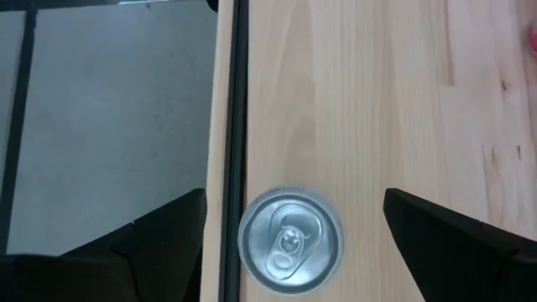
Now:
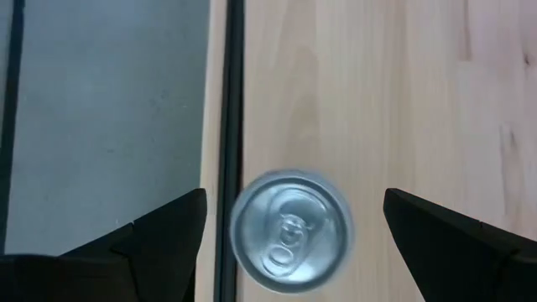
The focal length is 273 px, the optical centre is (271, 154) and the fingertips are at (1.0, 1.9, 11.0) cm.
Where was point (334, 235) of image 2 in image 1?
[327, 243]
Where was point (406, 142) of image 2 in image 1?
[396, 160]
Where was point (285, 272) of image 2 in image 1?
[285, 276]
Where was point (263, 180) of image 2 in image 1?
[267, 196]
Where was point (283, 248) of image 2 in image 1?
[283, 255]
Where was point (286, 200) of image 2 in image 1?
[286, 214]
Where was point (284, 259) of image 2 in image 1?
[284, 265]
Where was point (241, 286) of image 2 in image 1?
[244, 289]
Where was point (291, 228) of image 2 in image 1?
[290, 238]
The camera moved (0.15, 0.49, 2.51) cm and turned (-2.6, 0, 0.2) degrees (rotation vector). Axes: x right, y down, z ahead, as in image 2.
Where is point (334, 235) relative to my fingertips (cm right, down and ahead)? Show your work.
Same point in image 1: (327, 243)
Lens distortion: small
Without the rotation = (327, 243) rotated by (2.6, 0, -0.2) degrees = (327, 229)
Parallax in x = 327 - 334 = -7 px, too small to triangulate
Depth ≈ 12.6 cm
Right of the camera = (x - centre x) · depth / focal length = (334 - 271) · 12.6 / 273 = 2.9 cm
Down from the camera = (y - centre y) · depth / focal length = (235 - 154) · 12.6 / 273 = 3.7 cm
From the fingertips = (right, down, depth) - fingertips = (2.9, 3.7, 12.6) - (1.0, 1.9, 11.0) = (1.9, 1.8, 1.6) cm
Is that point where the fingertips would close? no
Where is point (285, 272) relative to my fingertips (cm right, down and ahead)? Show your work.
Same point in image 1: (285, 276)
Lens distortion: small, but there's too little parallax to triangulate reliably
Depth ≈ 12.4 cm
Right of the camera = (x - centre x) · depth / focal length = (285 - 271) · 12.4 / 273 = 0.6 cm
Down from the camera = (y - centre y) · depth / focal length = (272 - 154) · 12.4 / 273 = 5.4 cm
From the fingertips = (right, down, depth) - fingertips = (0.6, 5.4, 12.4) - (1.0, 1.9, 11.0) = (-0.4, 3.5, 1.4) cm
Is that point where the fingertips would close? no
